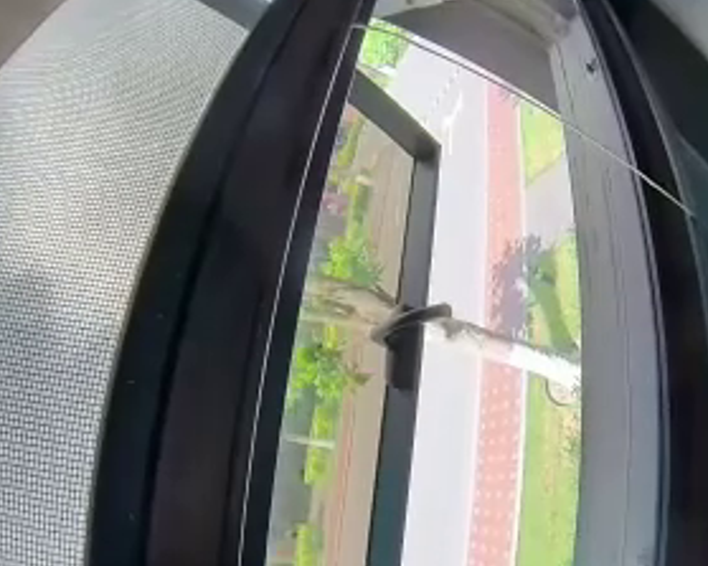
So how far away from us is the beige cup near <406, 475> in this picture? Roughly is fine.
I can't find the beige cup in this picture.
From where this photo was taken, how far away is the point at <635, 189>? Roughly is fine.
26 centimetres
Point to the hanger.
I don't see a hanger.
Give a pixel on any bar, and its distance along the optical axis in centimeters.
<270, 285>, 13 centimetres
